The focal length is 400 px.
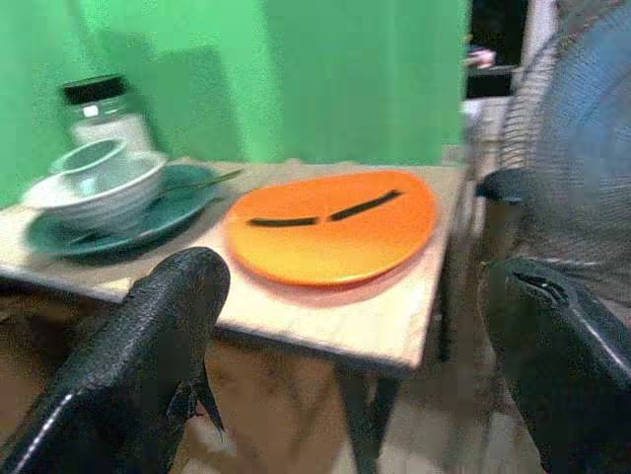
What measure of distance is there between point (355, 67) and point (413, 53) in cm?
7.2

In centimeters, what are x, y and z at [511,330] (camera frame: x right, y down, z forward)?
(4.1, 2.0, 8.4)

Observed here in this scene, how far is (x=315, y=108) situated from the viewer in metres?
0.54

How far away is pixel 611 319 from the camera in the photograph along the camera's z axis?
0.221 feet

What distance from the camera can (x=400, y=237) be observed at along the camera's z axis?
0.37 m

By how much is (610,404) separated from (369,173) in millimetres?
442

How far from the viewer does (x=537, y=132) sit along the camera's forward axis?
50.8cm

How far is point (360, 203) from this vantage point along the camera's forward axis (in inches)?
17.63

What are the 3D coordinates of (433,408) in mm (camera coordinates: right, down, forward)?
(256, 382, 892)

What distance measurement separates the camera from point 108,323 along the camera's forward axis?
6.5cm

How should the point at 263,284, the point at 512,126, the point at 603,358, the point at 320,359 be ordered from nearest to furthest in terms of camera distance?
the point at 603,358
the point at 320,359
the point at 263,284
the point at 512,126

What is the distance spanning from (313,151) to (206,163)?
0.630 feet

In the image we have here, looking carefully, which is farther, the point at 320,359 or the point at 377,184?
the point at 377,184

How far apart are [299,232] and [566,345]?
0.35 meters

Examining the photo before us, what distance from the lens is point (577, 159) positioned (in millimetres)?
489

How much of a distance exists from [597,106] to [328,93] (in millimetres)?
321

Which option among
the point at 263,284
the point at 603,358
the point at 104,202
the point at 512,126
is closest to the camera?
the point at 603,358

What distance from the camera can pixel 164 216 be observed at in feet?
1.60

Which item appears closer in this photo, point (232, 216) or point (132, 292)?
point (132, 292)

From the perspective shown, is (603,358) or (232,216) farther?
(232,216)

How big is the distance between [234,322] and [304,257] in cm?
9.1

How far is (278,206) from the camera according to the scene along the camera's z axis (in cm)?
46.5

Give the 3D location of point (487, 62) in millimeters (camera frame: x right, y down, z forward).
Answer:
(419, -432, 988)
